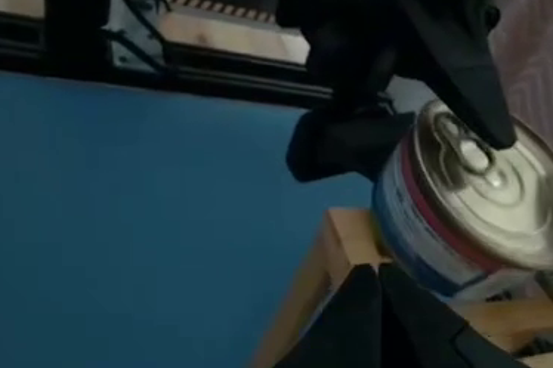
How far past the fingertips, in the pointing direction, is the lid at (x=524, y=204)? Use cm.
roughly 8.1 cm
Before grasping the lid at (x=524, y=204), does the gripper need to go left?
no
